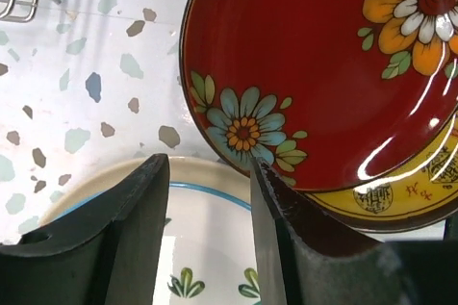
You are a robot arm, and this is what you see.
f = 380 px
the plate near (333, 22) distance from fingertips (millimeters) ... 100
